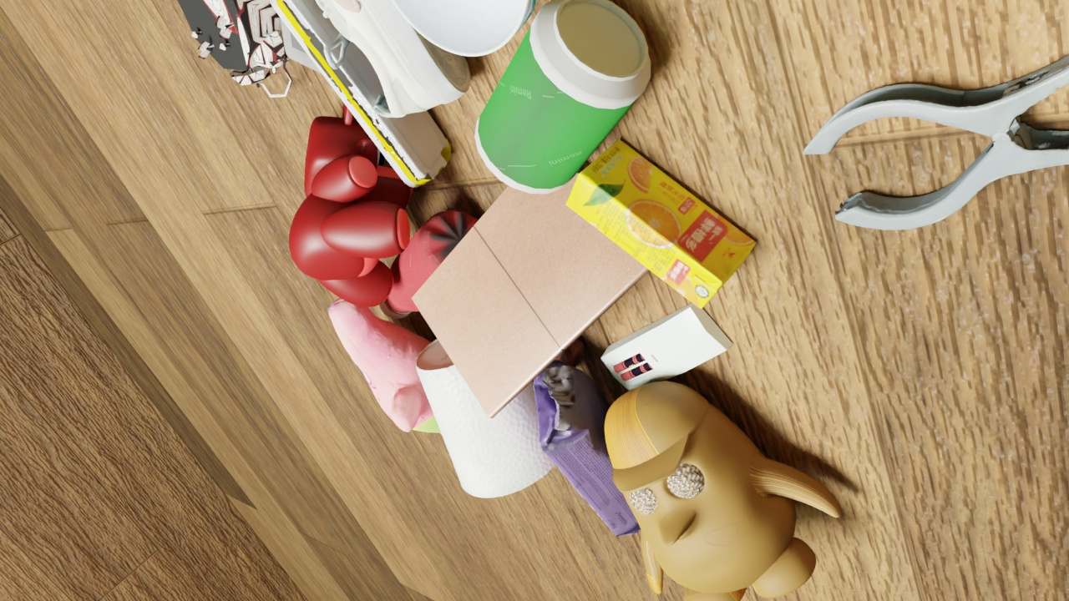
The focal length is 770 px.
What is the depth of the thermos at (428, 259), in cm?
83.7
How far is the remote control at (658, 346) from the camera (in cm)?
70.6
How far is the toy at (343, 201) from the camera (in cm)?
77.0
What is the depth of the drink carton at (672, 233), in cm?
58.7
